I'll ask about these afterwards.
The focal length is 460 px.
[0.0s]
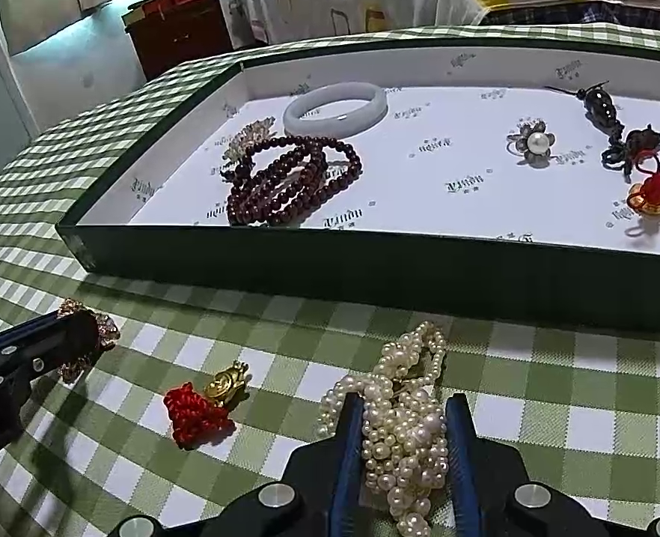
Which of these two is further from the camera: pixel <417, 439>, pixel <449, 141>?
pixel <449, 141>

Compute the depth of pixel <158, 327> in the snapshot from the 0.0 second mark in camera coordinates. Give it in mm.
193

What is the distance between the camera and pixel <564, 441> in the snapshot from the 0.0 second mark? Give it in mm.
113

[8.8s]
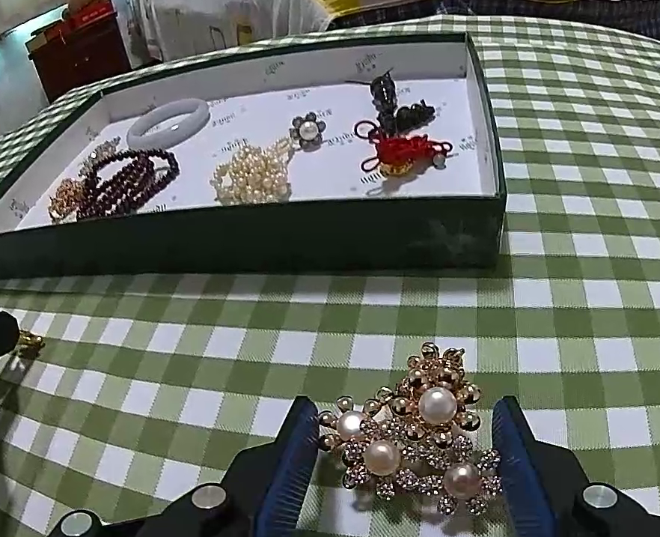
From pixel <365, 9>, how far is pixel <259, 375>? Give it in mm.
600

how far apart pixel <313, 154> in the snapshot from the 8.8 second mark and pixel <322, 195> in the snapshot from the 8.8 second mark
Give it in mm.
43

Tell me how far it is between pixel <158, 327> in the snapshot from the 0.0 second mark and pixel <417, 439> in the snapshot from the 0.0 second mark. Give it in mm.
131

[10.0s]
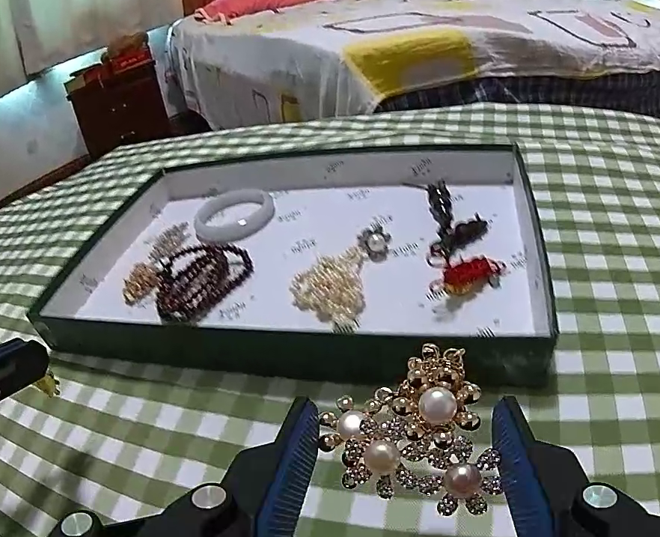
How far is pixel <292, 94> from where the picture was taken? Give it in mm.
801

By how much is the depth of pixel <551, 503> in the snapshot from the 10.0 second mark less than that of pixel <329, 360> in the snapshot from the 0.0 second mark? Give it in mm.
91

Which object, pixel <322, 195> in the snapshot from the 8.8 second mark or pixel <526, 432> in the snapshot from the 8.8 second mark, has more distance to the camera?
pixel <322, 195> in the snapshot from the 8.8 second mark

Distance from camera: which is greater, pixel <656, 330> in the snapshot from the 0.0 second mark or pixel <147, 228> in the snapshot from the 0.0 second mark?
pixel <147, 228> in the snapshot from the 0.0 second mark

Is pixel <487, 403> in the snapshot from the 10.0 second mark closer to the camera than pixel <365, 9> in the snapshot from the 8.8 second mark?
Yes.

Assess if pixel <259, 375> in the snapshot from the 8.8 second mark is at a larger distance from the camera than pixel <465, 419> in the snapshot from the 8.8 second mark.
Yes.

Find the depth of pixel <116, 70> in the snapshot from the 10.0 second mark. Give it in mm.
1937

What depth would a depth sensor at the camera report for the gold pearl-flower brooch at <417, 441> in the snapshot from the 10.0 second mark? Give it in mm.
107

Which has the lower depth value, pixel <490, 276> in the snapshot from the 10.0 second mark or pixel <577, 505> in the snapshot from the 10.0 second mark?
pixel <577, 505> in the snapshot from the 10.0 second mark

